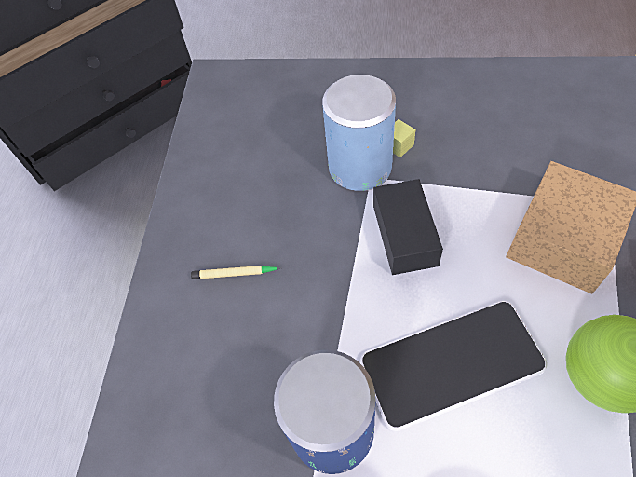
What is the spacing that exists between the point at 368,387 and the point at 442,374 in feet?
0.43

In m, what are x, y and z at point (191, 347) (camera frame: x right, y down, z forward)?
(-0.125, 0.108, 0.526)

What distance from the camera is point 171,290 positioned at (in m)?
0.56

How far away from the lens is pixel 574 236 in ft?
1.63

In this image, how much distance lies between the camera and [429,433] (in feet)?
1.52

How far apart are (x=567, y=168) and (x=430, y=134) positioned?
0.17 m

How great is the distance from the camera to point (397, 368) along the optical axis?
48.9 cm

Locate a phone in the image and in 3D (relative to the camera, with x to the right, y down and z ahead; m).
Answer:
[452,364], at (0.124, 0.117, 0.487)

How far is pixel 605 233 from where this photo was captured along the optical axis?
0.50 metres

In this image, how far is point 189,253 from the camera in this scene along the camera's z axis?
58.5cm

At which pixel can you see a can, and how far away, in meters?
[327,410], 0.374 meters

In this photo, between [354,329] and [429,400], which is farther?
[354,329]

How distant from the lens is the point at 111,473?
469mm

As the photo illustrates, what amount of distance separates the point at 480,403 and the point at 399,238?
174 millimetres

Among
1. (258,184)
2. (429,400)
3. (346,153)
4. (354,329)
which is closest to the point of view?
(429,400)

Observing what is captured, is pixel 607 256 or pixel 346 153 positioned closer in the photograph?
pixel 607 256

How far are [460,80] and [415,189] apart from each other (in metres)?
0.22

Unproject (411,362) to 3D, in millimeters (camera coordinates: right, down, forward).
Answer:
(87, 116, 491)

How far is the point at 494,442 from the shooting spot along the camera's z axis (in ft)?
1.49
